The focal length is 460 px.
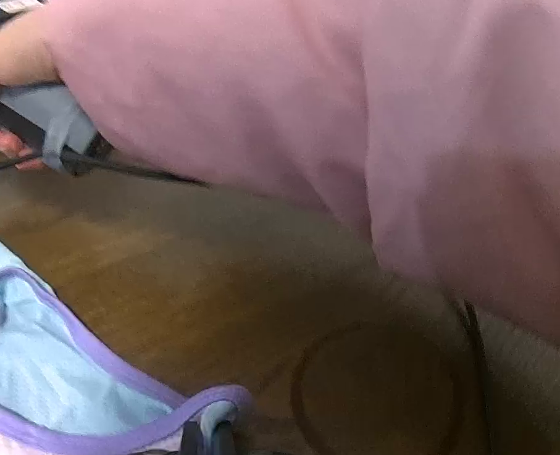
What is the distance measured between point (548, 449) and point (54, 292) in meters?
0.286

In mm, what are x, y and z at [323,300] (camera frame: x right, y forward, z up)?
(24, 249, -39)

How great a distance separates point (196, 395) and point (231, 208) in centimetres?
15.0

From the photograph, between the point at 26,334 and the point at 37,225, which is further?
the point at 37,225

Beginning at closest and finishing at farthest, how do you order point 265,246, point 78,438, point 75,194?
1. point 78,438
2. point 265,246
3. point 75,194

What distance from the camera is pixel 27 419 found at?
18.2cm

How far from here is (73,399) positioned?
7.57 inches

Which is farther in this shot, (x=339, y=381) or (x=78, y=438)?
(x=339, y=381)

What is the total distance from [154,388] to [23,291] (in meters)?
0.112

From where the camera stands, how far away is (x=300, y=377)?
0.210 metres

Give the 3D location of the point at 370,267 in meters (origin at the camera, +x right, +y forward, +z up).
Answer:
(0.054, 0.271, -0.022)

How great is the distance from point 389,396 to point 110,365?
0.137m

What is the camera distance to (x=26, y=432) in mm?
174

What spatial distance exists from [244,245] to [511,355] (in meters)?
0.170

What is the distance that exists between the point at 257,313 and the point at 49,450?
0.127m

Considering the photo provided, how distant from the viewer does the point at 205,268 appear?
26.9 cm

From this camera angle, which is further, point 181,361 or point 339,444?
point 181,361

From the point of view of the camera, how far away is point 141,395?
19.6cm

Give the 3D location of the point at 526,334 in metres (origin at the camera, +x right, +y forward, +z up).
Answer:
(0.142, 0.231, -0.052)

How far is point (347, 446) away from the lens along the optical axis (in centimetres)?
18.2

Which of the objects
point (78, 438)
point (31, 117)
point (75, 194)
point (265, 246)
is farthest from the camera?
point (75, 194)

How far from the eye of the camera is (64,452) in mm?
169

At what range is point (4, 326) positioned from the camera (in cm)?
22.5
